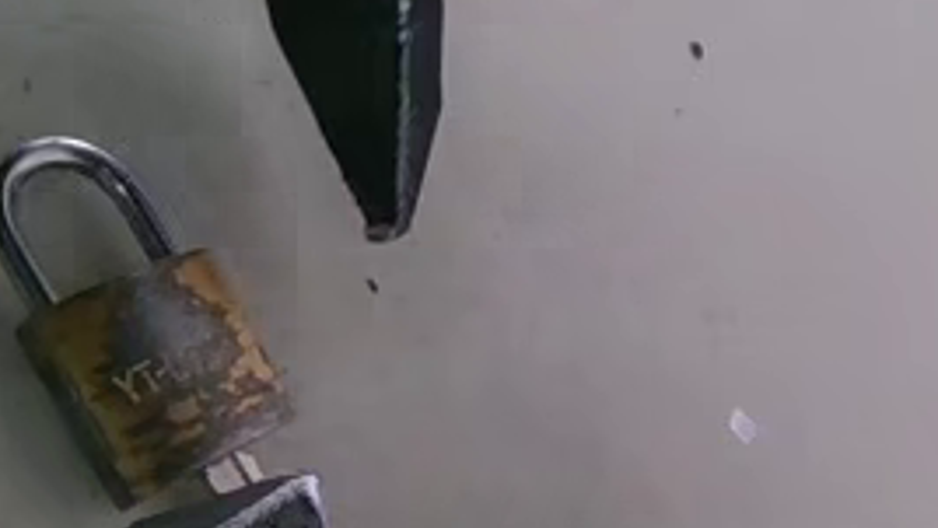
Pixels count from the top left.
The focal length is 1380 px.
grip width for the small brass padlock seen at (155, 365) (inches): 1
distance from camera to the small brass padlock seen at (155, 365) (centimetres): 16
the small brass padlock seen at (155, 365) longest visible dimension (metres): 0.04
